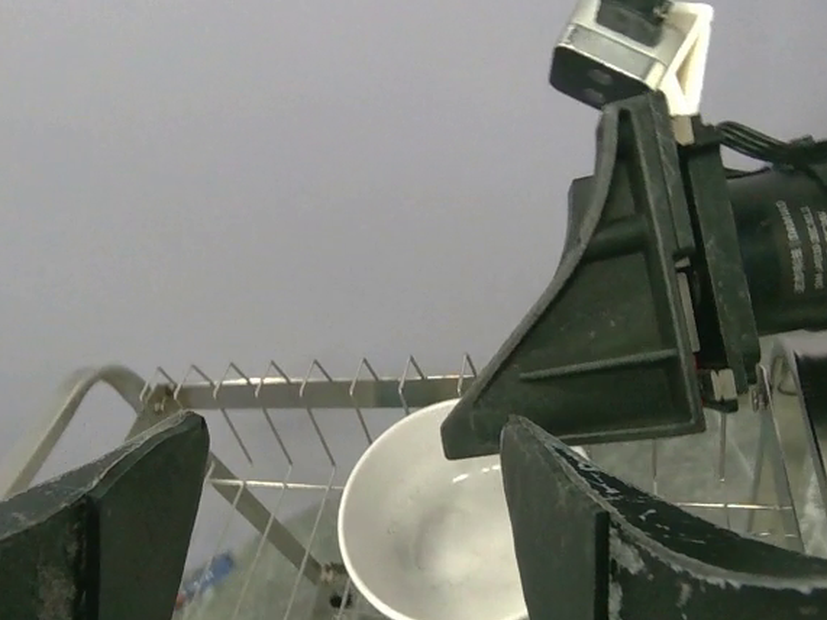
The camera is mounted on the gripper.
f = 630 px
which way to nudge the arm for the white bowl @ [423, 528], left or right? Right.
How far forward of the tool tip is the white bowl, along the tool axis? 0.04 metres.
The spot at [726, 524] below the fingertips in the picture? Yes.
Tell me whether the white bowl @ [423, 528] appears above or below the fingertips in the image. Below.
